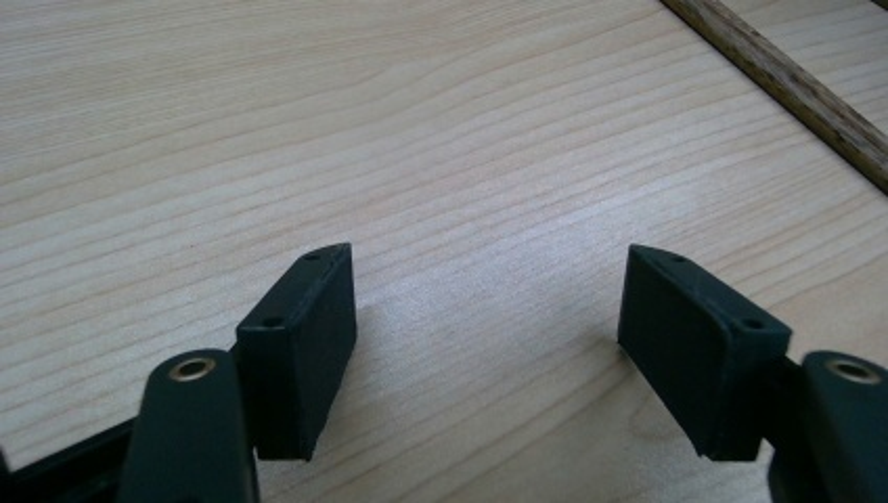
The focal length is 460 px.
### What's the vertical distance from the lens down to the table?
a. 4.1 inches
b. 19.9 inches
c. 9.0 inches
a

